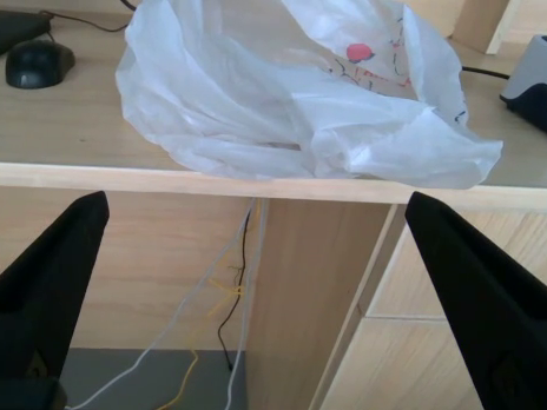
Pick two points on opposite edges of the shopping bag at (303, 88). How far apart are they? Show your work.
Actual span ≈ 27.1 cm
Opposite edges: (116, 79), (464, 96)
Span in the image = √((464 − 116)² + (96 − 79)²) = 348 px
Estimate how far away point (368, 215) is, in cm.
35.2
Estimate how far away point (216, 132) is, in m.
0.267
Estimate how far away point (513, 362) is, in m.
0.077
